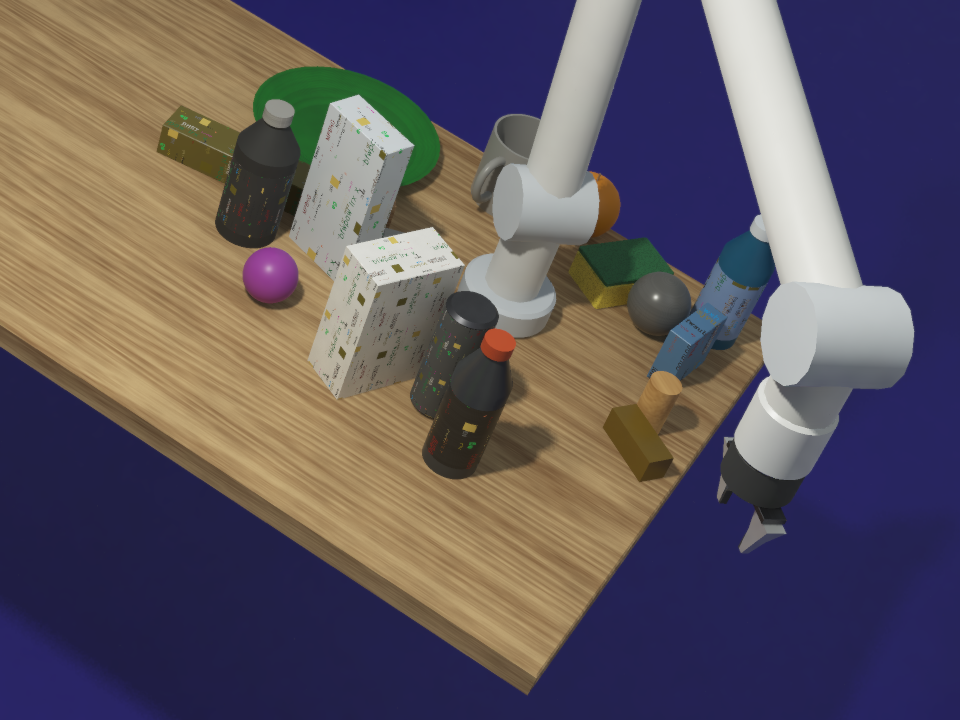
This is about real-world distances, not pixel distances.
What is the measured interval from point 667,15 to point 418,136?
6.885 ft

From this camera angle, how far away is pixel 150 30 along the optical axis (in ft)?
7.04

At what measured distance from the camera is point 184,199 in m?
1.95

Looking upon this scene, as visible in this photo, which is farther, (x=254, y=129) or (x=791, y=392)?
(x=254, y=129)

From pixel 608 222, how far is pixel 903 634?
1.15 m

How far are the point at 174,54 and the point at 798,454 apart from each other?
1.02 meters

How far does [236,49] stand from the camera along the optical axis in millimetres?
2170

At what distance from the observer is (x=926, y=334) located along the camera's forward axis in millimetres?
3525

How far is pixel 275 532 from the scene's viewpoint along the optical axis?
2666mm

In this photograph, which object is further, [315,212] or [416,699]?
[416,699]

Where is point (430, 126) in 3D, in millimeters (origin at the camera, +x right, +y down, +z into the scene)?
(-58, -273, 2138)

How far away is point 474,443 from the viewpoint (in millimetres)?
1737

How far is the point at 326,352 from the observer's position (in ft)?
5.88

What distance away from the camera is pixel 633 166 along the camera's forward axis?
363.1 cm

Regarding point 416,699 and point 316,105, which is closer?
point 316,105

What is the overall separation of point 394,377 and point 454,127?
1772 millimetres

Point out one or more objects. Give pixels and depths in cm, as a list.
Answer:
- ball [270, 275]: 182.8 cm

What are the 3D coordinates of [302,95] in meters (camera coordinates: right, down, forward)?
(-0.206, -0.307, 2.128)
